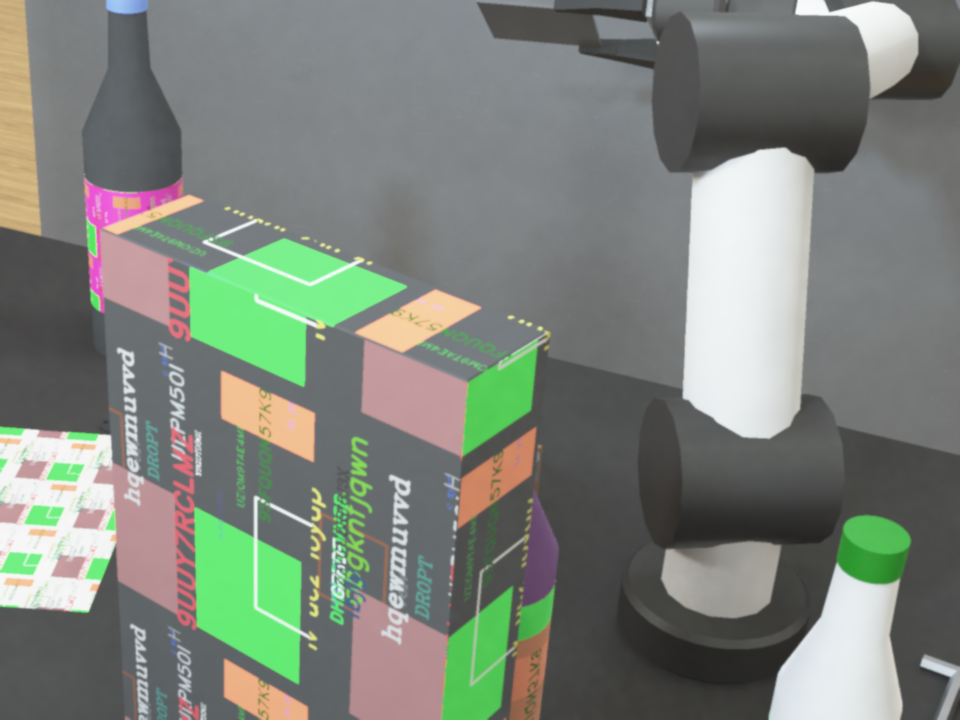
Query: checking depth order, point (846, 459) or point (693, 52) nearer the camera?
Result: Point (693, 52)
Query: Estimate the camera's range to point (627, 614).
Result: 0.969 m
Query: What is the distance between point (846, 459) and the tile at (538, 23), measured point to point?
Result: 0.471 m
Query: Are the camera and the tile at (538, 23) separated by more than 0.5 m? Return a boolean.
Result: True
Query: Along the viewing direction, how far away is point (714, 694)?
Result: 0.939 m
Query: Depth estimate for point (494, 132), please.
Result: 1.622 m
Query: If you measured from the camera, would point (644, 537) or point (473, 407) be closer?
Result: Point (473, 407)
